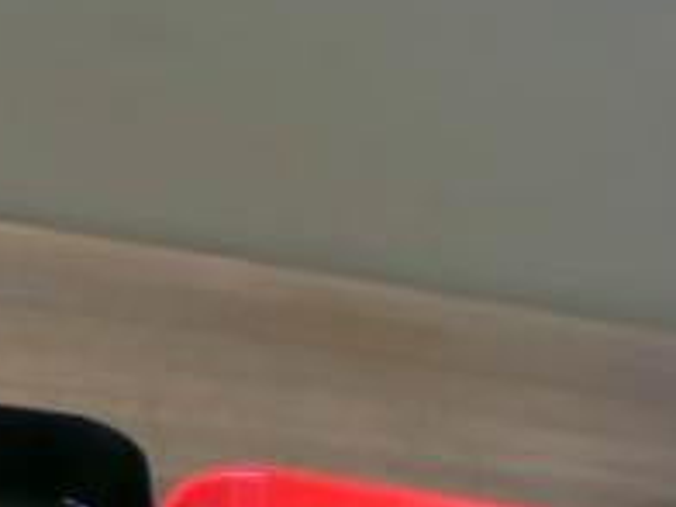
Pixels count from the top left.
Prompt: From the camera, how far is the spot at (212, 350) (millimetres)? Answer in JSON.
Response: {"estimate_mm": 528}

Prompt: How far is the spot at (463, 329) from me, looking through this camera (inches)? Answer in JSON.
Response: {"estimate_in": 24.7}

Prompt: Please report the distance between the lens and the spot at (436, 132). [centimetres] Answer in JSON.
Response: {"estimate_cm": 63.4}

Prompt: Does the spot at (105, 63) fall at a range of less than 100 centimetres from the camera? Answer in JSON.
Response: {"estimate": true}

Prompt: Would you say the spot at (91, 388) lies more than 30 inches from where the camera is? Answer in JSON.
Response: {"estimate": false}

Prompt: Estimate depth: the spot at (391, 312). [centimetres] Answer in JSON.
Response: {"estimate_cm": 62.7}

